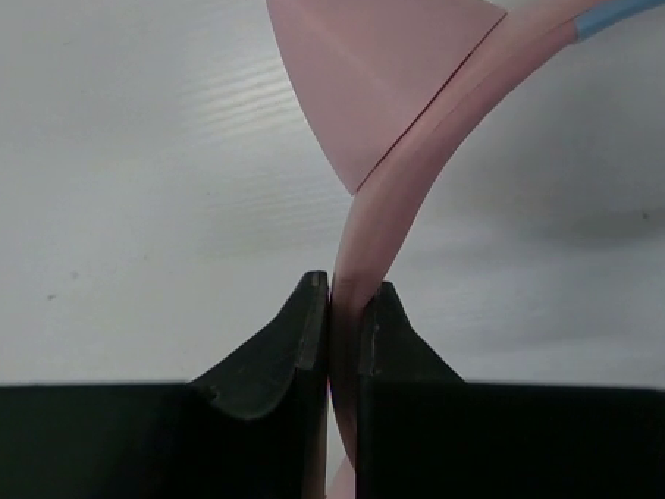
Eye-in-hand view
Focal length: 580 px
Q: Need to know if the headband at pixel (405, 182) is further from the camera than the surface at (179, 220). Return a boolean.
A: false
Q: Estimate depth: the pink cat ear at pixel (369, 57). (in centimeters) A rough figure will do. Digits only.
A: 12
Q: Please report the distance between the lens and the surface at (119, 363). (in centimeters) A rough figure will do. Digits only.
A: 37
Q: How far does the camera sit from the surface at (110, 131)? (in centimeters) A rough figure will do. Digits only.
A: 32
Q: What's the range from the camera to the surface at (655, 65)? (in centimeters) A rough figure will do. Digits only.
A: 24
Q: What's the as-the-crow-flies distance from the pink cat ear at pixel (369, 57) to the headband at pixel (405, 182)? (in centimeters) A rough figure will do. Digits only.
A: 3
